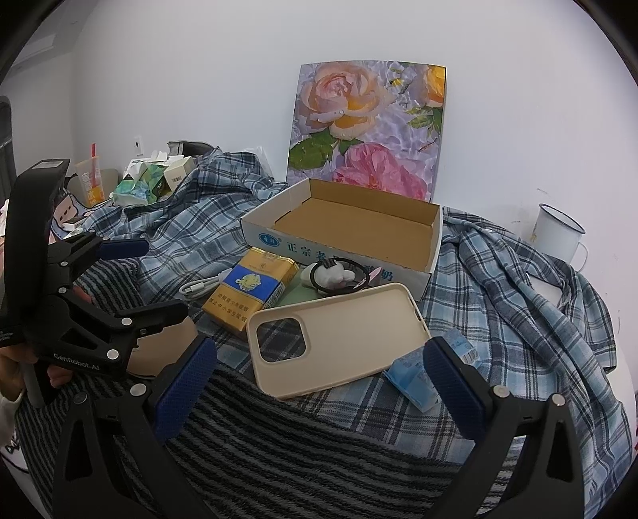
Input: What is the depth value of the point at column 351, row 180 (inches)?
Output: 17.3
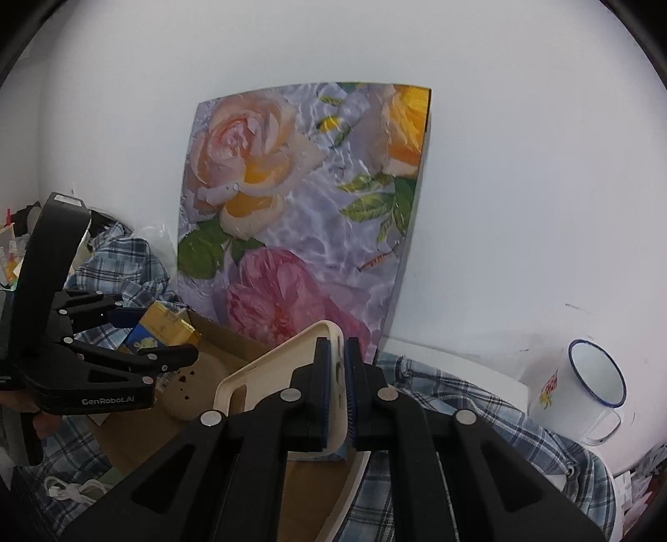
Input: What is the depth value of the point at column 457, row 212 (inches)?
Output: 9.4
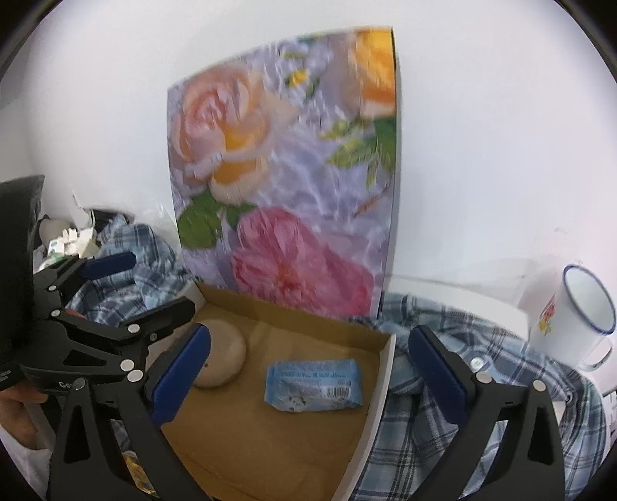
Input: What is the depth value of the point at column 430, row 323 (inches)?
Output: 8.8
